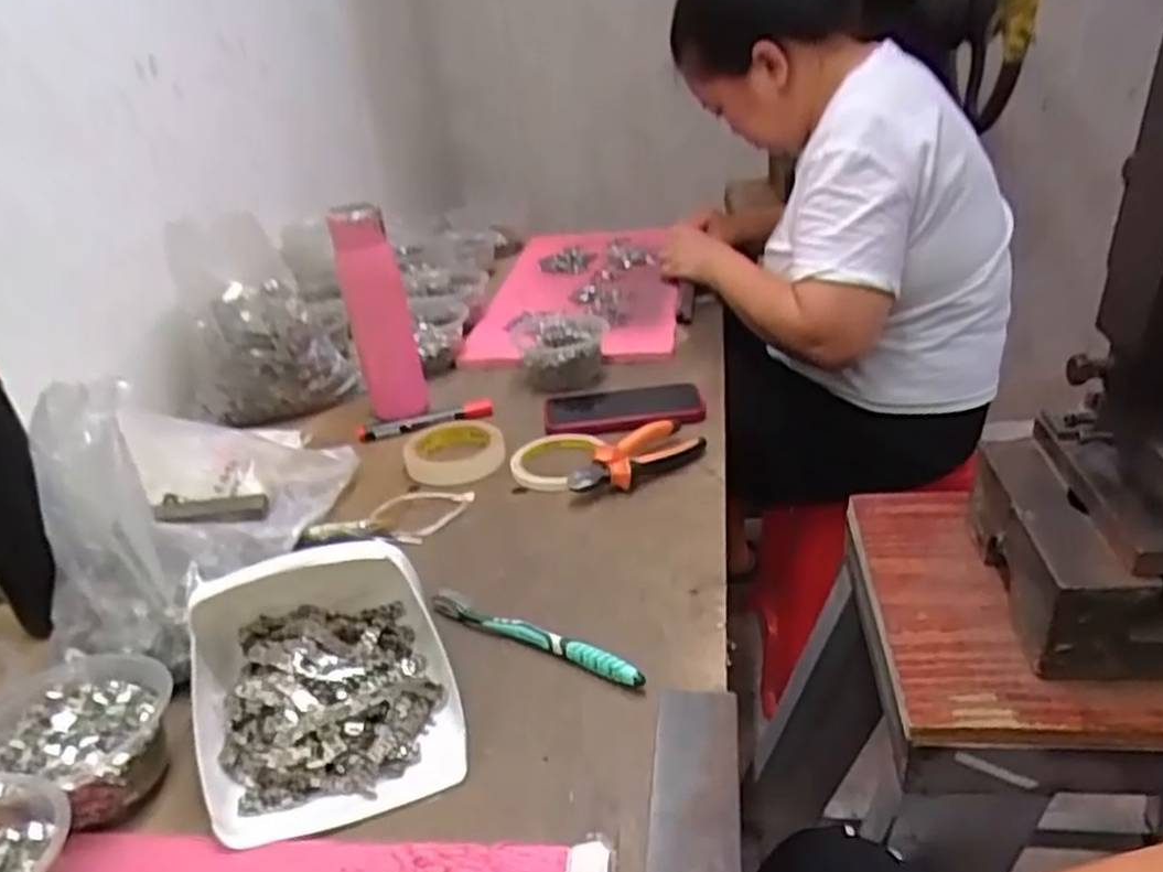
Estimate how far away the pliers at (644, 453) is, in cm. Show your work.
Edges: (576, 493), (699, 436)
Actual span across the view ≈ 12.6 cm
Span in the image = sqrt((699 - 576)^2 + (493 - 436)^2) = 136 px
Focal length ≈ 850 px
Depth = focal length * actual span / span in the image = 850 * 12.6 / 136 = 78.8 cm
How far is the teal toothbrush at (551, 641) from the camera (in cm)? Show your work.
Edges: (432, 596), (646, 681)
Actual span across the view ≈ 16.1 cm
Span in the image = sqrt((646 - 432)^2 + (681 - 596)^2) = 230 px
Depth = focal length * actual span / span in the image = 850 * 16.1 / 230 = 59.5 cm
